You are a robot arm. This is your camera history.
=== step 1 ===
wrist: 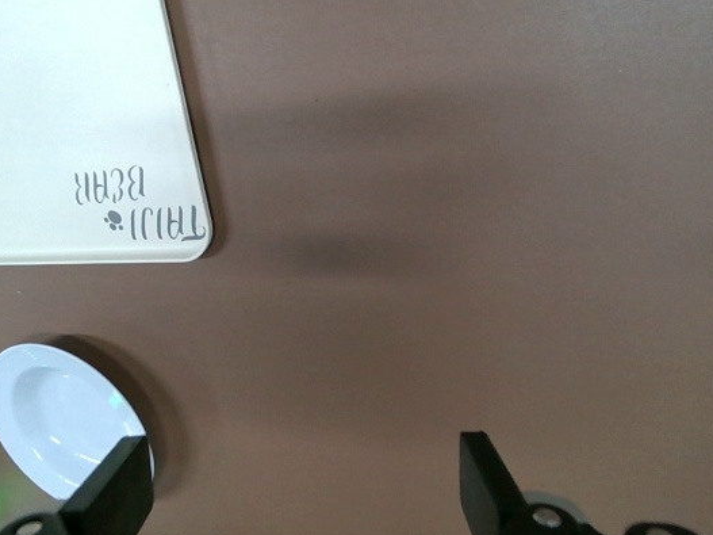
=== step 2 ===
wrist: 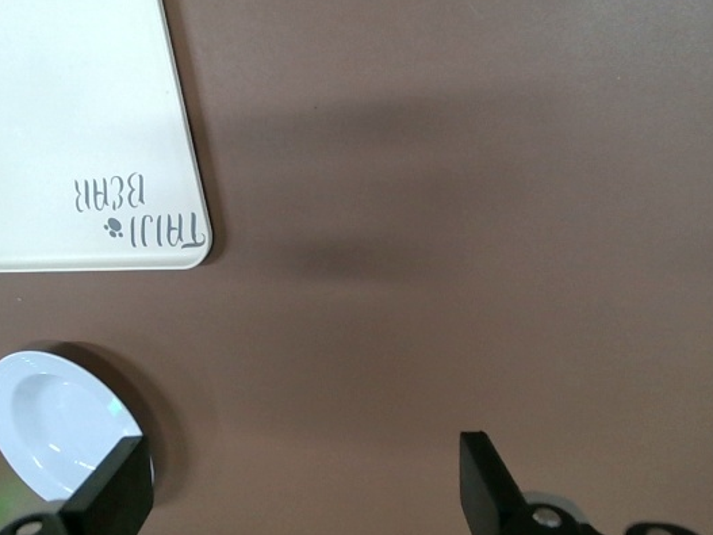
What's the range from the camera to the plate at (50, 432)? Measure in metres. The distance between the lens and the plate at (50, 432) is 0.589 metres.
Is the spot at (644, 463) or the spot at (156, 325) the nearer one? Looking at the spot at (644, 463) and the spot at (156, 325), the camera sits closer to the spot at (644, 463).
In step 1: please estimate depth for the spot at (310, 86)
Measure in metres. Measured from the camera, the spot at (310, 86) is 0.372 metres away.
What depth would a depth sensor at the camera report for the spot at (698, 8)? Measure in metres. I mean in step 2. The spot at (698, 8) lies at roughly 0.291 metres from the camera.
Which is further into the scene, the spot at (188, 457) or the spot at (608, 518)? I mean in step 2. Of the two, the spot at (188, 457) and the spot at (608, 518), the farther is the spot at (188, 457).
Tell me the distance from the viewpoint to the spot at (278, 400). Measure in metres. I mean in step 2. The distance between the lens and the spot at (278, 400) is 0.487 metres.
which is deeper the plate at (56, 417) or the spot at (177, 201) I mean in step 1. Out of the plate at (56, 417) and the spot at (177, 201), the one further from the camera is the plate at (56, 417).
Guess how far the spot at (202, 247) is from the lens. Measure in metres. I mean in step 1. Judging by eye, the spot at (202, 247) is 0.445 metres from the camera.
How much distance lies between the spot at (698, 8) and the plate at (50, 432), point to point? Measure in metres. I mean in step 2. The plate at (50, 432) lies at a distance from the spot at (698, 8) of about 0.702 metres.
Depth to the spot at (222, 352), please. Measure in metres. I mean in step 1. The range from the camera to the spot at (222, 352) is 0.491 metres.
